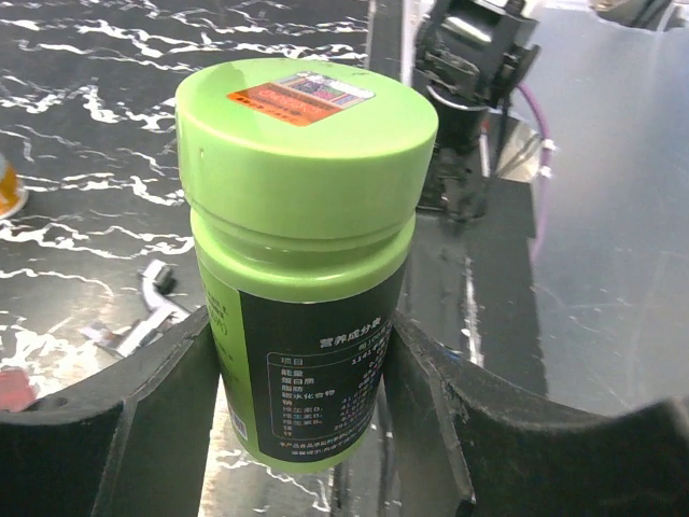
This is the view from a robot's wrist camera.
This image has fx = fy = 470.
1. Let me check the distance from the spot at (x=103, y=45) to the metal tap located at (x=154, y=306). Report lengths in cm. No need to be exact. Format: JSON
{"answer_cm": 35}
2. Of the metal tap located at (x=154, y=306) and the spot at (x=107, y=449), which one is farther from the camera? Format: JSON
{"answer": "metal tap located at (x=154, y=306)"}
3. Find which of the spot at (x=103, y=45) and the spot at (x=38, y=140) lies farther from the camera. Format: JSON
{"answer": "spot at (x=103, y=45)"}
